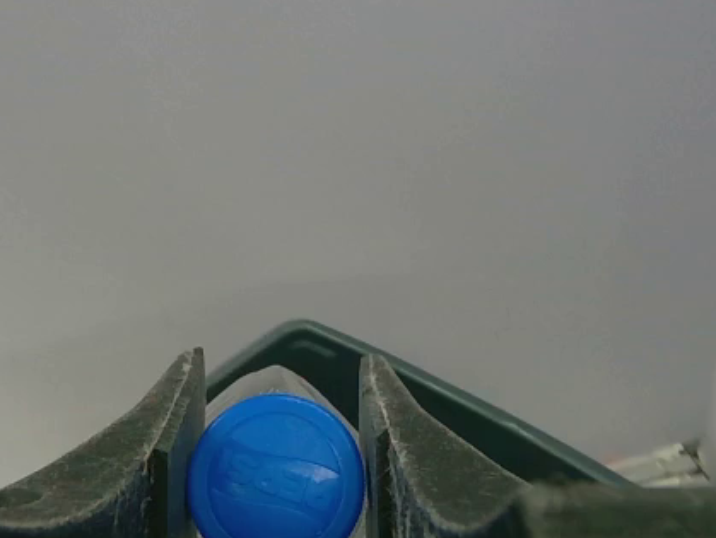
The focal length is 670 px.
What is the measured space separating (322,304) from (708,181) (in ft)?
1.172

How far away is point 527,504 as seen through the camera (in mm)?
39

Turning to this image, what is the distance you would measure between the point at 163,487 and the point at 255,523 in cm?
2.1

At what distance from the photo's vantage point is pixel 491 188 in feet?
1.879

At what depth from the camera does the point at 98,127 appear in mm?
485

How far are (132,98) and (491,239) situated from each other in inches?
12.67

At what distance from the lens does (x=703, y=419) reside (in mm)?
790

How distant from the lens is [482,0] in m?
0.486

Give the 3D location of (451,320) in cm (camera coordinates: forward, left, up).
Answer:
(64.4, -8.9, -4.9)

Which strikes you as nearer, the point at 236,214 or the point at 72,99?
the point at 72,99

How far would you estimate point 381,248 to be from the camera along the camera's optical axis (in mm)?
587

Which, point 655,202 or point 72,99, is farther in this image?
point 655,202

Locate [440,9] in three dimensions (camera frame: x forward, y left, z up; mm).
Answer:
(484, -58, 185)

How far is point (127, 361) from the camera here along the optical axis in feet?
1.983

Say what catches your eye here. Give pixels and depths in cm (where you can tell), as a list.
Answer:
- clear plastic bottle (274, 487)
- plain pale wall (281, 93): 49.7 cm
- dark green bin (486, 422): 42.0 cm

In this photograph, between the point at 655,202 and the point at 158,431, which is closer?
the point at 158,431

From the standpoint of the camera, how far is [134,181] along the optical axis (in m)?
0.513

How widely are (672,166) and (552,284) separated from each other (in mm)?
144
